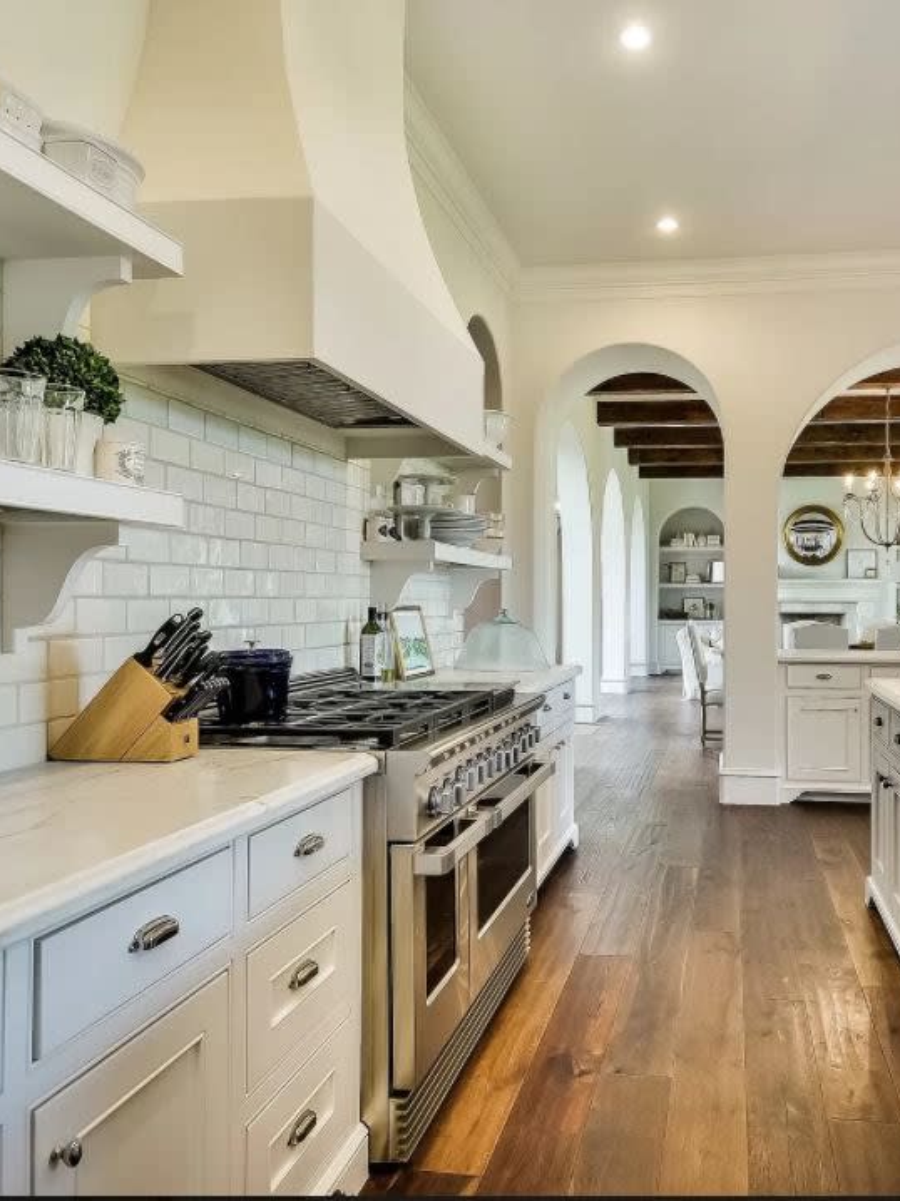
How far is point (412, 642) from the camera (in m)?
3.805
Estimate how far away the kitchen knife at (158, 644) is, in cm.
194.0
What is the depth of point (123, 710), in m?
1.852
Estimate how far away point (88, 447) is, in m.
1.586
